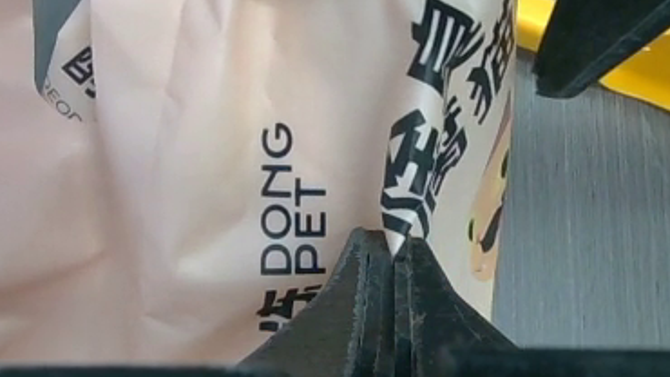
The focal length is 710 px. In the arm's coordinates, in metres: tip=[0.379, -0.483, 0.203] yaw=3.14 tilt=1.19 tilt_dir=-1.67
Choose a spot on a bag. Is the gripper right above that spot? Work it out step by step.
Bag: at (149, 211)
Where the gripper would land: (302, 320)
Offset right in the image ≈ -0.049 m
Offset up in the image ≈ 0.006 m
Image right, in the arm's axes = (cos(yaw), sin(yaw)) = (cos(3.14), sin(3.14)) = (-1.000, 0.002)
Image up, in the arm's axes = (-sin(yaw), cos(yaw)) = (-0.002, -1.000)
Move = offset right * image right + offset up * image up = -0.049 * (-1.000, 0.002) + 0.006 * (-0.002, -1.000) = (0.049, -0.006) m
Target = tip + move = (0.379, -0.483) + (0.049, -0.006) = (0.428, -0.489) m
Distance to move = sqrt(0.049^2 + (-0.006)^2) = 0.049 m
Lined up (within 0.02 m)? 0.049 >= 0.02, so no
